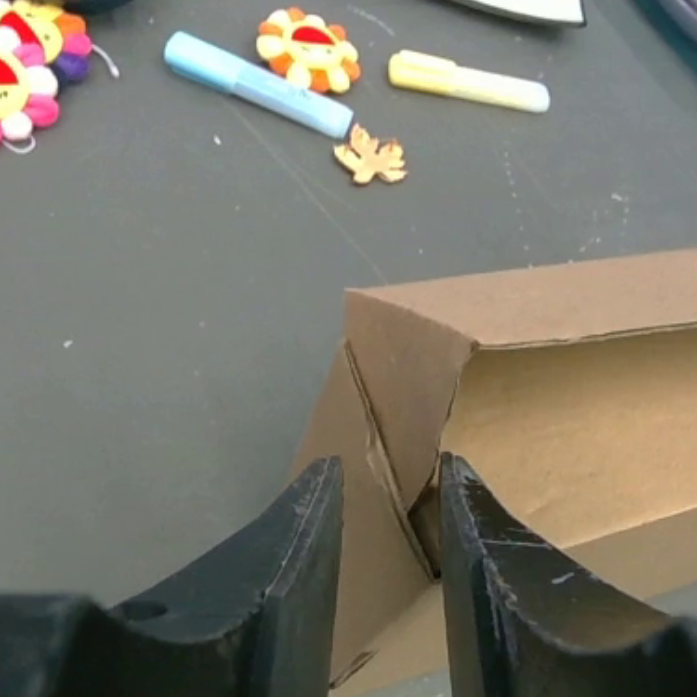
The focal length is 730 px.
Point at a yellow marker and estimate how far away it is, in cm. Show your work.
Position in the image: (417, 71)
Edges: (389, 65), (549, 97)
Size in pixels = √((549 - 389)² + (97 - 65)²) = 163 px
Physical size ≈ 11.9 cm
Depth = focal length × physical size / size in pixels = 730 × 11.9 / 163 = 53.3 cm
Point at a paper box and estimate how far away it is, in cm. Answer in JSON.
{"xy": [677, 411], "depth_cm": 19.3}
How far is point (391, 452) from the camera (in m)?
0.166
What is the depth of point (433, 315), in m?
0.149
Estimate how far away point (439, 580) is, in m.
0.154
